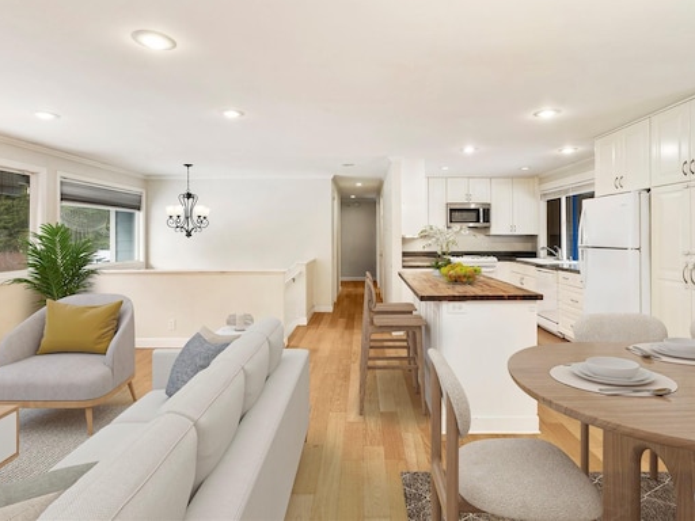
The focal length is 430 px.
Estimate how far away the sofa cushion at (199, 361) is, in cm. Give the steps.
Opposite edges: (224, 336), (166, 395)
True size: about 39.9 cm
Size in pixels = sqrt((224 - 166)^2 + (395 - 336)^2) = 83 px
Distance from the camera = focal length * true size / size in pixels = 430 * 39.9 / 83 = 206.7 cm
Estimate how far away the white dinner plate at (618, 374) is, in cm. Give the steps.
Opposite edges: (569, 368), (657, 374)
True size: about 28.8 cm
Size in pixels = sqrt((657 - 569)^2 + (374 - 368)^2) = 88 px
Distance from the camera = focal length * true size / size in pixels = 430 * 28.8 / 88 = 140.7 cm
